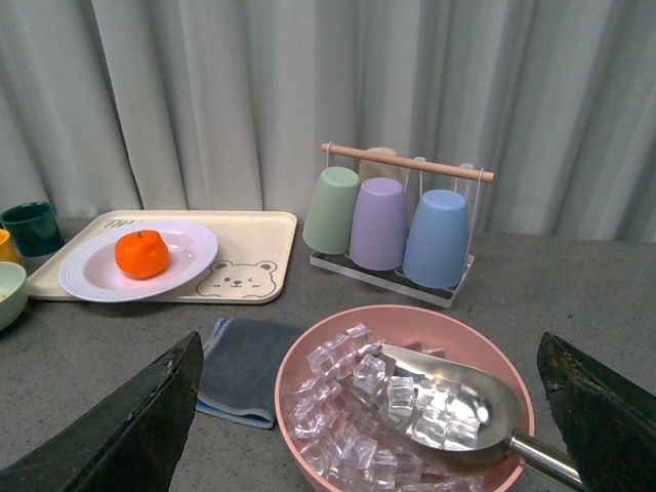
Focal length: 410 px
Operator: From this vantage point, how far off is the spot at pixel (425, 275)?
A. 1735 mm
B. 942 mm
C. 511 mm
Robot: C. 511 mm
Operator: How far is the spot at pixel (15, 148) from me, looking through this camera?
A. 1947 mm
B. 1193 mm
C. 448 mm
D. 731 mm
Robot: D. 731 mm
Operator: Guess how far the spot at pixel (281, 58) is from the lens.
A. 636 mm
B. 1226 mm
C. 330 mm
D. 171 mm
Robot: A. 636 mm
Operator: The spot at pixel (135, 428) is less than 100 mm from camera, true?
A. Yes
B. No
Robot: A. Yes
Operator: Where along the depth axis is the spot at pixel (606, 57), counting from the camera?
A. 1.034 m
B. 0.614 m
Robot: B. 0.614 m
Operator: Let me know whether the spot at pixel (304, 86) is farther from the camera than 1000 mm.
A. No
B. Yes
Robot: A. No
